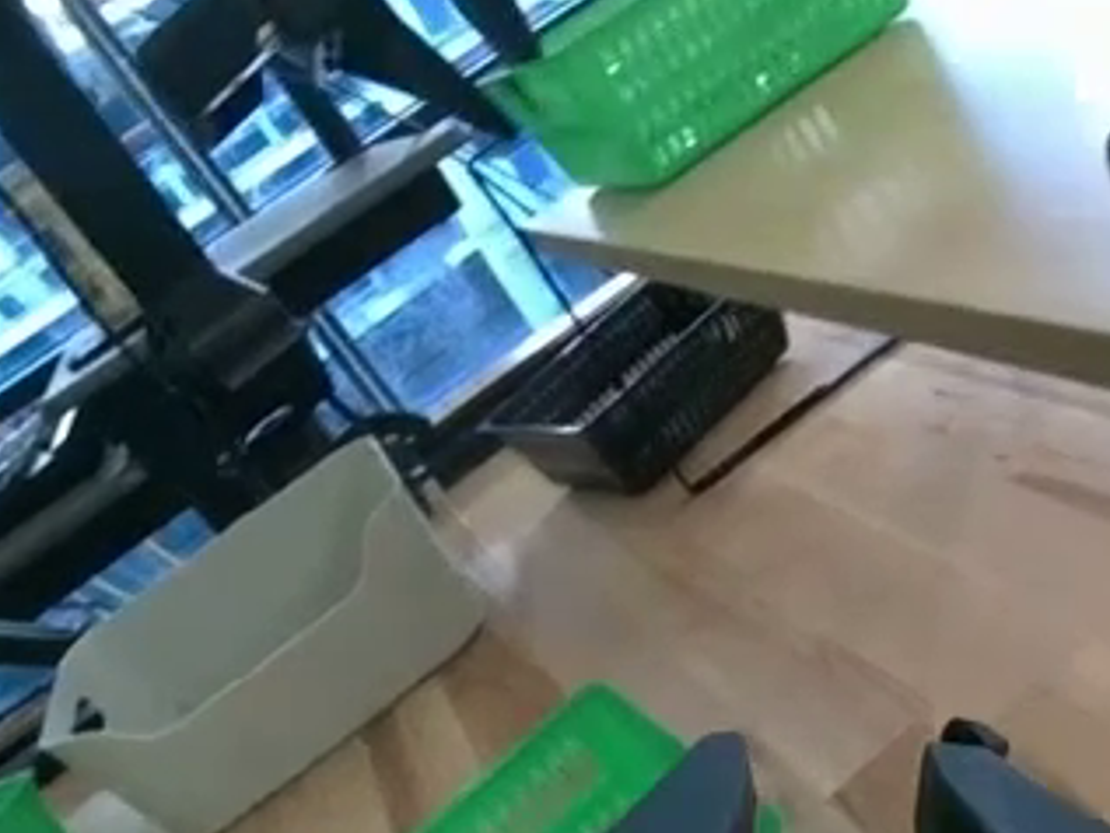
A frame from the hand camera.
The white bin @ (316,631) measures 18.4 centimeters across.
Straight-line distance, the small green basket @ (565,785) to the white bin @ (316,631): 21.9 centimeters.
